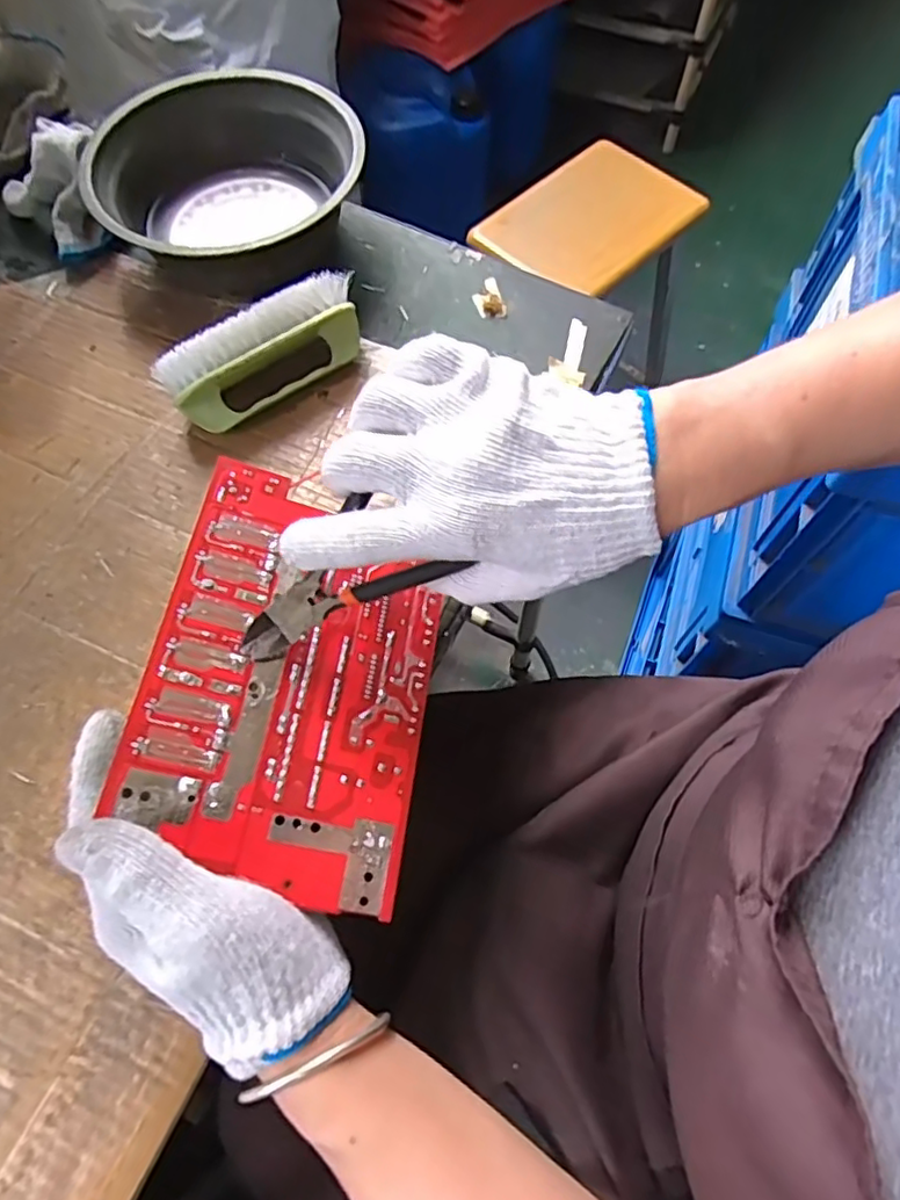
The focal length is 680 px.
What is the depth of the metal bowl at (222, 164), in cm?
50.3
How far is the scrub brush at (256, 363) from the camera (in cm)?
43.3
